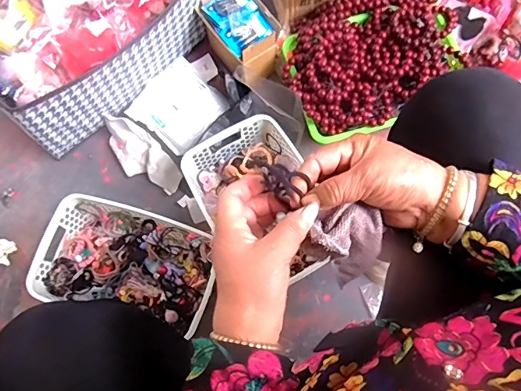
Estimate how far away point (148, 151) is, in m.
0.815
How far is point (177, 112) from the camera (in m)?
0.849
